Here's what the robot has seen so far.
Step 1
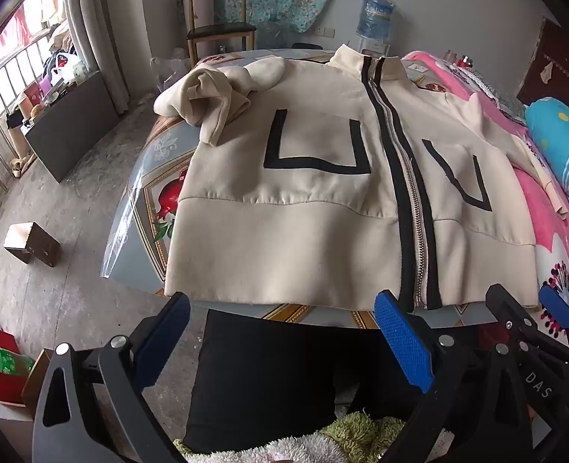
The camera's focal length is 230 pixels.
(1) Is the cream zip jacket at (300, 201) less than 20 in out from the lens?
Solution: yep
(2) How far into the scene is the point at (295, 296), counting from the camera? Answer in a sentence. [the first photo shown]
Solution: The range from the camera to the point at (295, 296) is 6.7 in.
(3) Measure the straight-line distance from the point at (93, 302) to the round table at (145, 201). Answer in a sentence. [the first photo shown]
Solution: In the real scene, the point at (93, 302) and the round table at (145, 201) are separated by 27.4 in, point to point.
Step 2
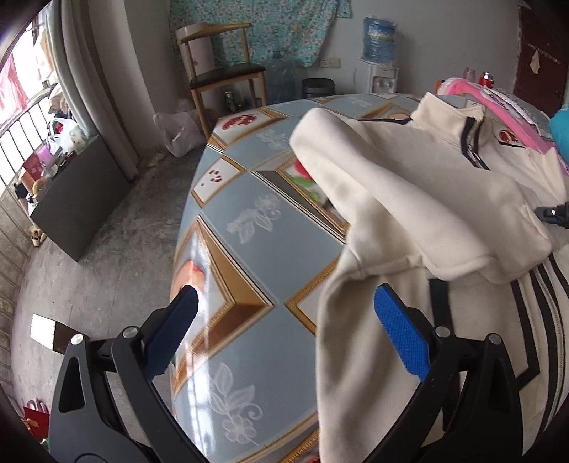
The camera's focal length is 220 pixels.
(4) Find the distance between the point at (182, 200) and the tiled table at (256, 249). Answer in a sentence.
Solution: Measured point to point, the point at (182, 200) and the tiled table at (256, 249) are 35.1 in apart.
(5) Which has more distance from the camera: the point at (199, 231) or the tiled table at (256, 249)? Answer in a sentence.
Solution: Of the pair the tiled table at (256, 249) and the point at (199, 231), the one farther out is the point at (199, 231).
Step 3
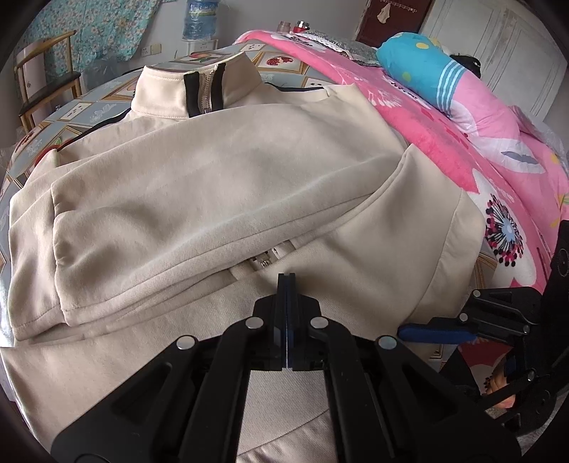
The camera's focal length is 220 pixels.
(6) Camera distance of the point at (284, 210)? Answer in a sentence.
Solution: The point at (284, 210) sits 5.4 in from the camera.
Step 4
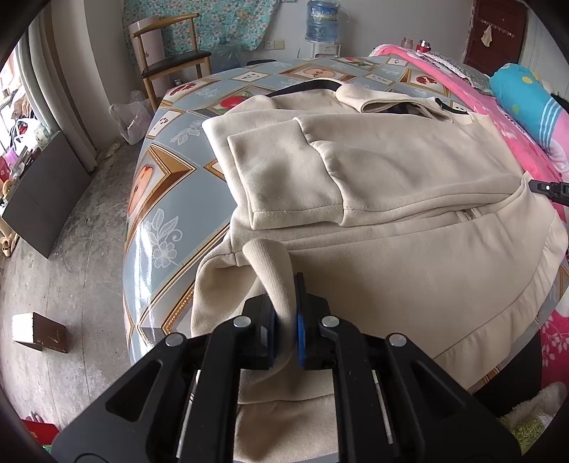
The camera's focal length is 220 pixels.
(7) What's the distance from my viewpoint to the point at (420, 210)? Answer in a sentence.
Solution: The point at (420, 210) appears at a camera distance of 5.7 in.
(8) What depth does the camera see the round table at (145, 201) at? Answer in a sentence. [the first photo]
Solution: The distance between the lens and the round table at (145, 201) is 8.6 in.
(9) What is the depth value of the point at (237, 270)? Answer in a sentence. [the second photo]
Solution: The point at (237, 270) has a depth from the camera of 6.5 in.
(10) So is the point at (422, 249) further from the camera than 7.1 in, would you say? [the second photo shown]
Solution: nope
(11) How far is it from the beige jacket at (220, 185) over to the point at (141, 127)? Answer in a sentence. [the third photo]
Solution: Going straight from the beige jacket at (220, 185) to the point at (141, 127) covers 5.6 in.
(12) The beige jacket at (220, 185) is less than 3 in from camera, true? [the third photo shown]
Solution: nope
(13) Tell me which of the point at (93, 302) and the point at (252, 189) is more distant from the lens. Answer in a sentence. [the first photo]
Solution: Comparing how far the point at (93, 302) and the point at (252, 189) are from the camera, the farther is the point at (93, 302).
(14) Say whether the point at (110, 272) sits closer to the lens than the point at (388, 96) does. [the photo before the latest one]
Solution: yep
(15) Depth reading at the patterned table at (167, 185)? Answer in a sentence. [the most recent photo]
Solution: The picture puts the patterned table at (167, 185) at a depth of 7.4 in.
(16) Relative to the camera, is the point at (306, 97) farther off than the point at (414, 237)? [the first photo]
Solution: yep
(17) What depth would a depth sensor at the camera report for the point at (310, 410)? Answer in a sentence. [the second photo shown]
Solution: The distance from the camera to the point at (310, 410) is 3.9 in.
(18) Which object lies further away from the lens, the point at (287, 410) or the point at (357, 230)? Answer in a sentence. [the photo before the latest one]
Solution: Of the point at (287, 410) and the point at (357, 230), the one with the larger depth is the point at (357, 230).
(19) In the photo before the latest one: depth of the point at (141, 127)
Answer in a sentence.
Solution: Along the camera's viewing axis, the point at (141, 127) is 7.4 in out.
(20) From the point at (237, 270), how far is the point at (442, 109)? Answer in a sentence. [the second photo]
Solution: The distance of the point at (237, 270) from the point at (442, 109) is about 13.9 in.
